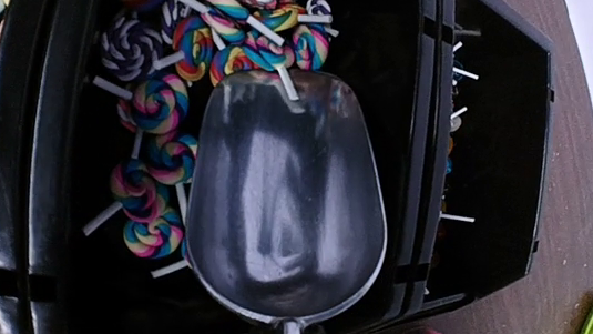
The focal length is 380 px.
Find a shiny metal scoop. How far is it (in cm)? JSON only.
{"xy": [287, 198], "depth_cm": 11.8}
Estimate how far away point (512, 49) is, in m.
0.195
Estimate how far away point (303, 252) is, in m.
0.109
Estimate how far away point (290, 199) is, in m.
0.118
